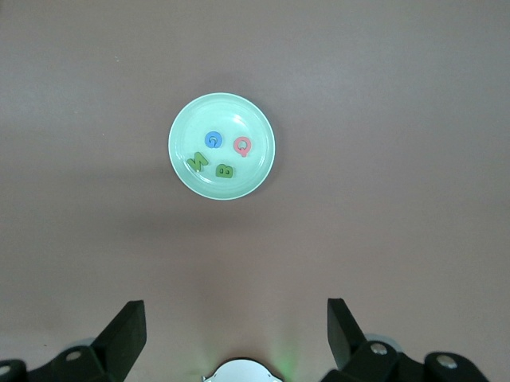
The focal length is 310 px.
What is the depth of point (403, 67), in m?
0.55
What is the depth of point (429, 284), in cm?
64.9
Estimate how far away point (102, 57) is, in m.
0.56
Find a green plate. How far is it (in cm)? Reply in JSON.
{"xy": [221, 138], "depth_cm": 59.0}
